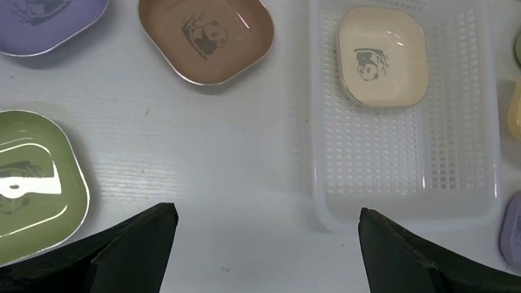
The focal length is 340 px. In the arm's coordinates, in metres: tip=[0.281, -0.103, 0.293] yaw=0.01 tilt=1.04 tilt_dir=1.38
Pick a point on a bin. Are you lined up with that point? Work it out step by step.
Bin: at (406, 160)
Going straight down, the gripper lands at: (196, 216)
Error right in the image ≈ 0.304 m
Error up in the image ≈ 0.089 m
Image right, in the arm's axes = (cos(yaw), sin(yaw)) = (cos(0.01), sin(0.01)) = (1.000, 0.010)
Image up, in the arm's axes = (-sin(yaw), cos(yaw)) = (-0.010, 1.000)
Move = error right · image right + error up · image up = 0.304 · (1.000, 0.010) + 0.089 · (-0.010, 1.000) = (0.303, 0.092) m
Target = tip + move = (0.281, -0.103) + (0.303, 0.092) = (0.584, -0.011) m
Distance to move = √(0.303² + 0.092²) = 0.317 m
Lined up (within 0.02 m)? 0.317 ≥ 0.02, so no
